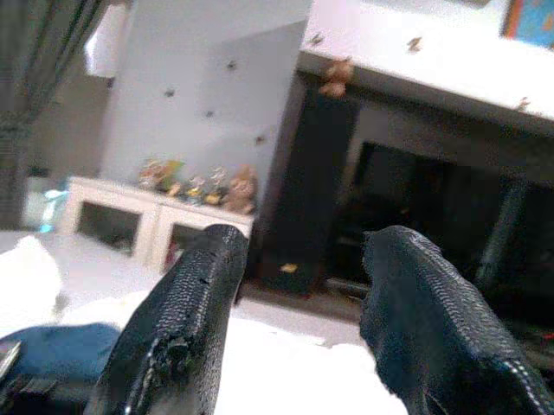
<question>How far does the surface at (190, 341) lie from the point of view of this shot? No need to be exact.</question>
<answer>I'd estimate 6 cm.</answer>
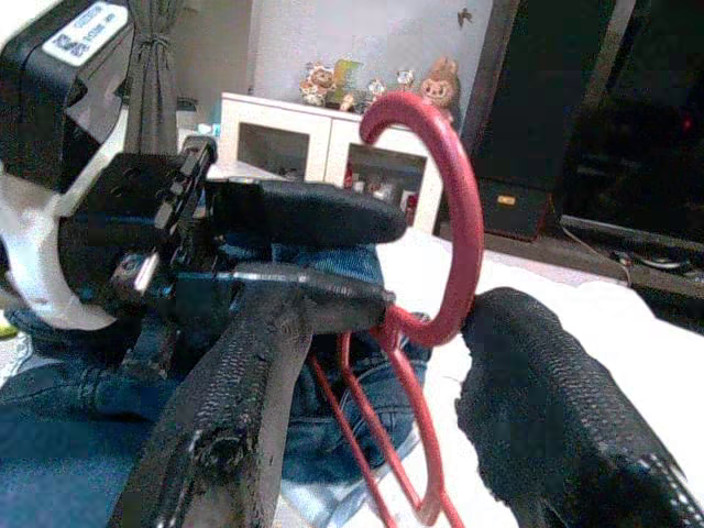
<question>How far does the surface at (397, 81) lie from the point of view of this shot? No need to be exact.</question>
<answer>I'd estimate 157 cm.</answer>
